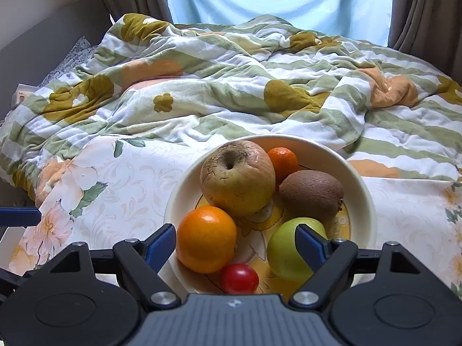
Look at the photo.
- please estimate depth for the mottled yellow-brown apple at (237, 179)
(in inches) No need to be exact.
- It's roughly 8 in from the lens.
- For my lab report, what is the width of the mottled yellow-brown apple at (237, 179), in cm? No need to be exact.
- Roughly 7 cm.
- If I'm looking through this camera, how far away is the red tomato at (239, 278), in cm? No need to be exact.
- Estimated at 18 cm.
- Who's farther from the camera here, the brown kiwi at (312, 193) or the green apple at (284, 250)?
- That's the brown kiwi.
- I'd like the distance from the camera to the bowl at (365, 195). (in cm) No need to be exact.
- Estimated at 21 cm.
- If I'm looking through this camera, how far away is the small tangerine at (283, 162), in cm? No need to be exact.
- Roughly 24 cm.
